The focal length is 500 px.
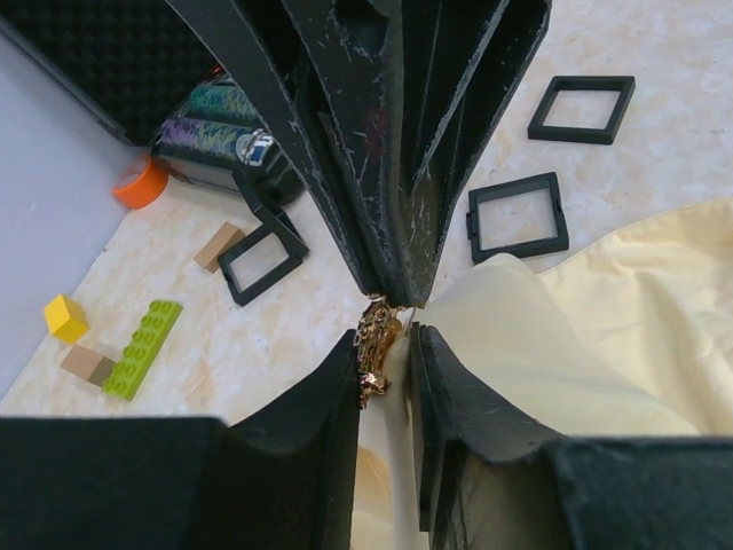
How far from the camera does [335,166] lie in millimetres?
99

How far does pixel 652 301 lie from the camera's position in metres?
0.298

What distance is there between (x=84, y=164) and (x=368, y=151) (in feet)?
1.989

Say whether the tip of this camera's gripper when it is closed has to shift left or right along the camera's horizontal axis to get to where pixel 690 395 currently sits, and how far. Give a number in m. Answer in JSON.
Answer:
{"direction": "right", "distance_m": 0.167}

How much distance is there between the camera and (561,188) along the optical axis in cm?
37.5

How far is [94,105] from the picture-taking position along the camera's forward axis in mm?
544

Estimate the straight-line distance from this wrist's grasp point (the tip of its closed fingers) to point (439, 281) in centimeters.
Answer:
23.0

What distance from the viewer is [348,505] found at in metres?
0.117

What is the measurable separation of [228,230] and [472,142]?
41.3 cm

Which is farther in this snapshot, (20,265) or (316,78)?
(20,265)

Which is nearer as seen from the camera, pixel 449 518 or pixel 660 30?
pixel 449 518

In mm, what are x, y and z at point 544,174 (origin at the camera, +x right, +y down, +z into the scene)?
(139, -78, 378)

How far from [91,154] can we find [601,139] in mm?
553

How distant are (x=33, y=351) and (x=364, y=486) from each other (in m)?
0.443

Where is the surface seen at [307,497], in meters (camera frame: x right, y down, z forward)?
(-0.008, 0.030, 0.066)

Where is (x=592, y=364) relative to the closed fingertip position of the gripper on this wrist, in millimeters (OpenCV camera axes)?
(126, 34, 136)

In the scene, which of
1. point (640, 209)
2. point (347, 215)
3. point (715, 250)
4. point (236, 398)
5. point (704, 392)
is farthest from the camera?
point (236, 398)

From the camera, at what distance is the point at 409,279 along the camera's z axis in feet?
0.393

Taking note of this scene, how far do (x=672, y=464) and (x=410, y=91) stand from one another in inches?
3.21

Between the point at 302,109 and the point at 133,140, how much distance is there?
56.3cm

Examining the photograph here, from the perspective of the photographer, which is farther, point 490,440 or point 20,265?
point 20,265

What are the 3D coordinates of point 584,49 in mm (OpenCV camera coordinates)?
(204, -210, 448)

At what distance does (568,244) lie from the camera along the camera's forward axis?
34.1 centimetres

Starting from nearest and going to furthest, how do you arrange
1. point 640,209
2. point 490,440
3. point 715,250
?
point 490,440, point 715,250, point 640,209

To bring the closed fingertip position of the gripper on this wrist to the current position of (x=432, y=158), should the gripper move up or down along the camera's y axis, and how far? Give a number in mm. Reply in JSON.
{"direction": "up", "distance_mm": 46}

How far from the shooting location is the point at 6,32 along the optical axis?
49.5 cm

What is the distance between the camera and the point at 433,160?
115 mm
